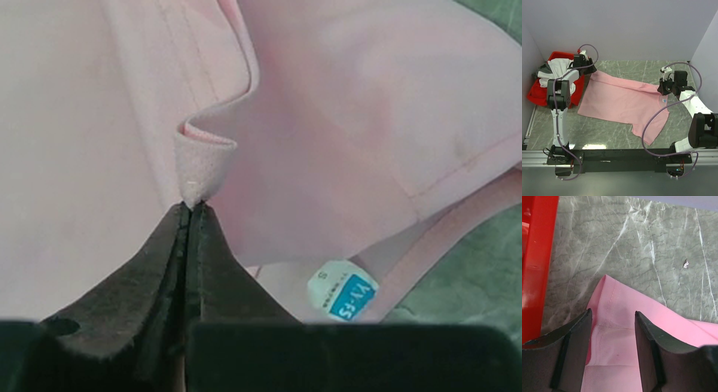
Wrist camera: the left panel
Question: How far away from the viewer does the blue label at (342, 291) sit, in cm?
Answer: about 25.1 centimeters

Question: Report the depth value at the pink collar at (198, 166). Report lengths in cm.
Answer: about 15.4 centimeters

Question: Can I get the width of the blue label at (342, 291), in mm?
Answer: about 25 millimeters

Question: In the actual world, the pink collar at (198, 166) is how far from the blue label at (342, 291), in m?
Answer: about 0.128 meters

